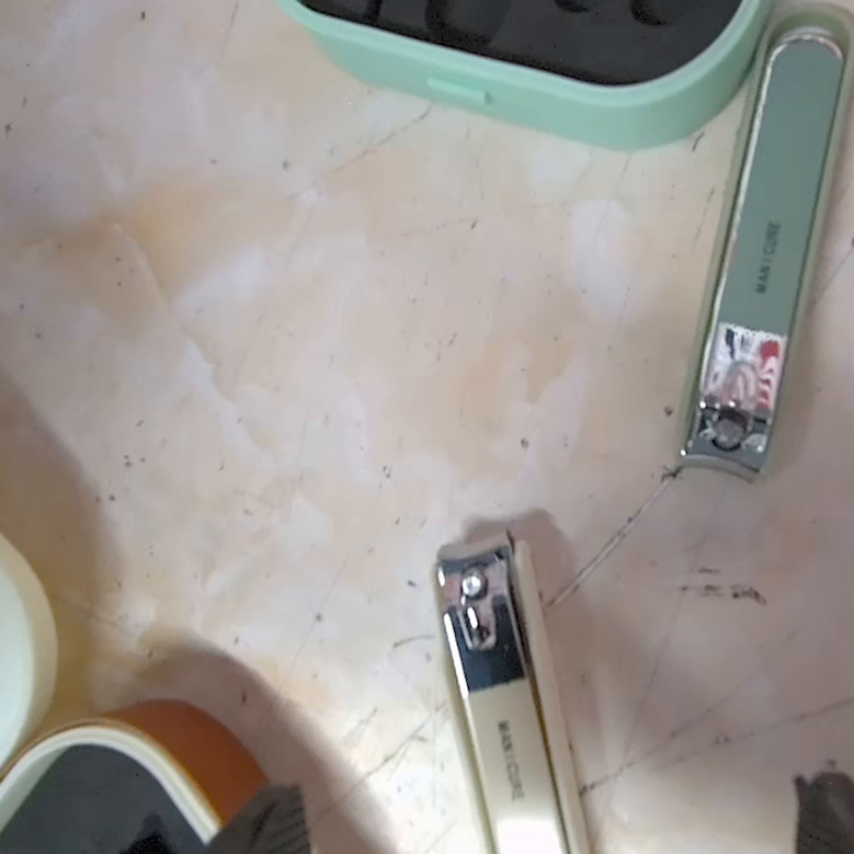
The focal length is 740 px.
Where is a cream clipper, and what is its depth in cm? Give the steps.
Position in the image: (526, 806)
Endpoints: (480, 804), (575, 784)
Size in the image = sqrt((575 - 480)^2 + (804 - 784)^2) = 97 px
Real size ≈ 1.9 cm
Depth = focal length * real size / size in the image = 740 * 1.9 / 97 = 14.5 cm
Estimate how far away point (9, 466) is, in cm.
17.9
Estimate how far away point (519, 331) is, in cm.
15.5
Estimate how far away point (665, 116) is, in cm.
14.0
